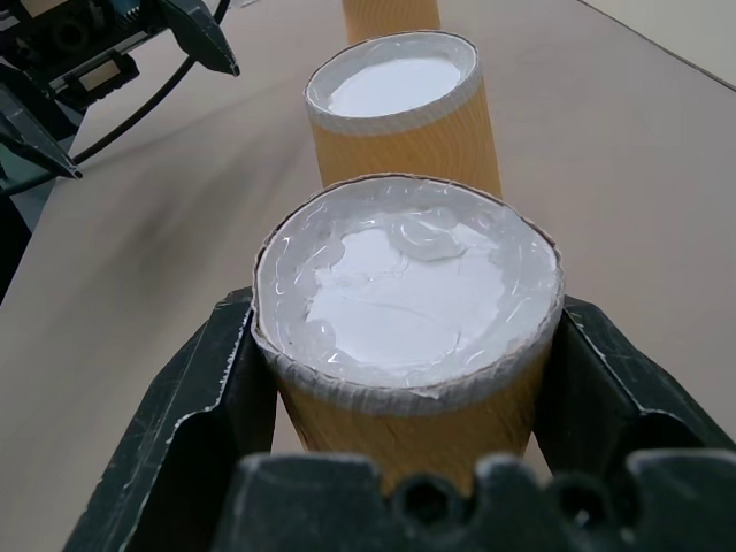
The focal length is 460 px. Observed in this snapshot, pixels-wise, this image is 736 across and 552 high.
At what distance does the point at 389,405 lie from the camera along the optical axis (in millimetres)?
62

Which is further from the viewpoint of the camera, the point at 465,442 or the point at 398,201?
the point at 398,201

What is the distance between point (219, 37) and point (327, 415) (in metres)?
0.211

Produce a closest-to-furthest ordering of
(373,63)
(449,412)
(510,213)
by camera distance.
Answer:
(449,412), (510,213), (373,63)

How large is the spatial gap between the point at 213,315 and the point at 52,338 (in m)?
0.203

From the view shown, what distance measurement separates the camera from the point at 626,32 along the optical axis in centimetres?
30.1

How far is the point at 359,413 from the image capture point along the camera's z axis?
0.064 m

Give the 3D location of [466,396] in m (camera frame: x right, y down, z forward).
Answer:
(0.015, 0.017, 0.063)

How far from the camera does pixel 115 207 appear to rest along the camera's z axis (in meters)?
0.297

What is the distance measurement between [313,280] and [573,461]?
5.2cm

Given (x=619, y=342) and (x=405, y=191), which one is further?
(x=405, y=191)

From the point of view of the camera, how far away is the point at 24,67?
211mm

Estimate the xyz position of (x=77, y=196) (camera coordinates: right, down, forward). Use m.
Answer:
(-0.199, -0.055, 0.316)

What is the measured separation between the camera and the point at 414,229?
0.089 m

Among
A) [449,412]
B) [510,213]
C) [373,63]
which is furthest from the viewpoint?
[373,63]

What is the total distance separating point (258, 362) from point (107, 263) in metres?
0.227

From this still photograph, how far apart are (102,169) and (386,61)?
27.2 cm

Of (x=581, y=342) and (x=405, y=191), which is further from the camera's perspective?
(x=405, y=191)

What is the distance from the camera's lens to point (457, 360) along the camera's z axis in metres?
0.066

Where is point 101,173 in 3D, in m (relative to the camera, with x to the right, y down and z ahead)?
(-0.190, -0.074, 0.329)

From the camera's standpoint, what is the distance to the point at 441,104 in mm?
122

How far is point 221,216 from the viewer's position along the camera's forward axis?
0.868ft
